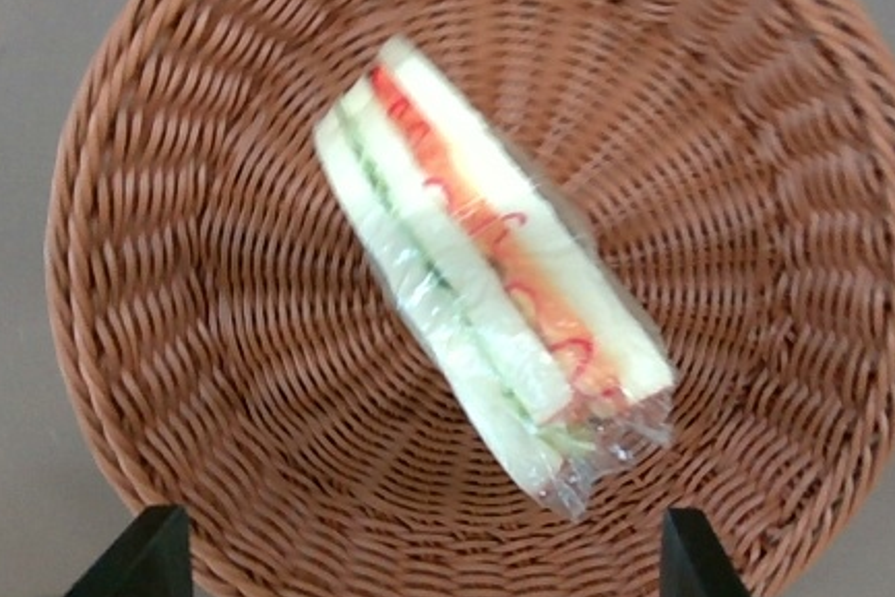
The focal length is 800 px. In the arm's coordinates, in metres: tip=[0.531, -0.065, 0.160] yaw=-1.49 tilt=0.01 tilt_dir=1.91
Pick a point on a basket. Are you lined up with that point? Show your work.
Basket: at (195, 168)
Where the gripper would land: (462, 327)
Gap right in the image ≈ -0.094 m
Gap up in the image ≈ 0.066 m
Image right, in the arm's axes = (cos(yaw), sin(yaw)) = (cos(-1.49), sin(-1.49)) = (0.081, -0.997)
Image up, in the arm's axes = (-sin(yaw), cos(yaw)) = (0.997, 0.081)
Move = gap right × image right + gap up × image up = -0.094 × (0.081, -0.997) + 0.066 × (0.997, 0.081) = (0.058, 0.099) m
Goal = tip + move = (0.531, -0.065) + (0.058, 0.099) = (0.589, 0.034) m
Distance to move = √(0.058² + 0.099²) = 0.115 m
Lined up (within 0.02 m)? 0.115 ≥ 0.02, so no
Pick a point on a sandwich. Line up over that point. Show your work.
Sandwich: at (486, 273)
Where the gripper would land: (462, 327)
Gap right in the image ≈ 0.011 m
Gap up in the image ≈ 0.040 m
Image right, in the arm's axes = (cos(yaw), sin(yaw)) = (cos(-1.49), sin(-1.49)) = (0.081, -0.997)
Image up, in the arm's axes = (-sin(yaw), cos(yaw)) = (0.997, 0.081)
Move = gap right × image right + gap up × image up = 0.011 × (0.081, -0.997) + 0.040 × (0.997, 0.081) = (0.041, -0.008) m
Goal = tip + move = (0.531, -0.065) + (0.041, -0.008) = (0.572, -0.073) m
Distance to move = √(0.041² + (-0.008)²) = 0.042 m
Lined up before moving (within 0.02 m)? 0.042 ≥ 0.02, so no
